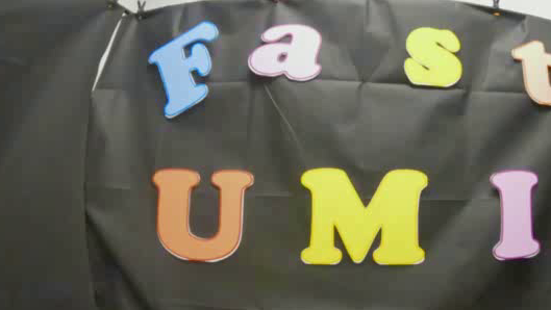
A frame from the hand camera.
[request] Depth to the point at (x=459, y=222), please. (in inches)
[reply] 32.1 in
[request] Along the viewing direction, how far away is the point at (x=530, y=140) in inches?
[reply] 32.3 in
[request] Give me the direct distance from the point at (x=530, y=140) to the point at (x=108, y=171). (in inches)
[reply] 53.6 in
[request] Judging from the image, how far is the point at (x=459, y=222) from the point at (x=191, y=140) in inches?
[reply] 33.0 in
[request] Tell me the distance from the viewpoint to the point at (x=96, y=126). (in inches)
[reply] 41.6 in
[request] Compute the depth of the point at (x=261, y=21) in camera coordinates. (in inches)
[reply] 42.0 in
